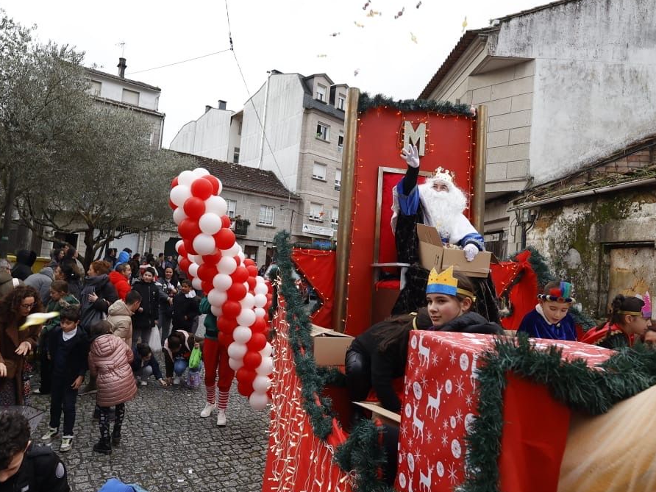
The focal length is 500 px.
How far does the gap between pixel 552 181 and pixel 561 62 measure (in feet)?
9.36

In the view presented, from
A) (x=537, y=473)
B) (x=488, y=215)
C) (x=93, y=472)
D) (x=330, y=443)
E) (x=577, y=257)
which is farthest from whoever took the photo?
(x=488, y=215)

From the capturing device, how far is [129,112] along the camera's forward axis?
21.8 metres

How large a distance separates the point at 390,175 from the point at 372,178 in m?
0.20

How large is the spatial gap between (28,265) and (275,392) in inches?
262

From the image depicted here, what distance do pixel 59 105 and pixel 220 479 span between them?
12459 millimetres

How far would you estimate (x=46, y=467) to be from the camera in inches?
97.3

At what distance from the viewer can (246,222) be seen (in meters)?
30.7

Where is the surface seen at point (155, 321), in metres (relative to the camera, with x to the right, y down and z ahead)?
(-2.81, 1.22, 7.94)

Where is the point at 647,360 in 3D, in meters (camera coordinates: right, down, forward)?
(0.69, 0.25, 1.14)

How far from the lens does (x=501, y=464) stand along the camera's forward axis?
1.08m

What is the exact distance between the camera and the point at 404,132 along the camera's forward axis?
534 centimetres

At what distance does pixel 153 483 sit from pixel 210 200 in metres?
2.58

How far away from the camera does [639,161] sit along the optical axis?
12041 mm

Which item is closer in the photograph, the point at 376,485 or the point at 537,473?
the point at 537,473

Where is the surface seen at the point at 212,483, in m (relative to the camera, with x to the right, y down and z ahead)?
(-1.03, 2.11, 4.40)

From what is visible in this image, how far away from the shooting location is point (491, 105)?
13.0 m

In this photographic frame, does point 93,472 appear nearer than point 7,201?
Yes

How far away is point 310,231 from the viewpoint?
33.3m

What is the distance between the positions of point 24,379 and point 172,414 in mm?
1817

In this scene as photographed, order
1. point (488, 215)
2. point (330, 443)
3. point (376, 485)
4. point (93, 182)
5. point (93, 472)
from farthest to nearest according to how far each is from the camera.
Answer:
point (93, 182)
point (488, 215)
point (93, 472)
point (330, 443)
point (376, 485)

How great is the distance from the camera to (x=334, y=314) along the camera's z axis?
199 inches

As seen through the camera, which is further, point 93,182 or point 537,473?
point 93,182
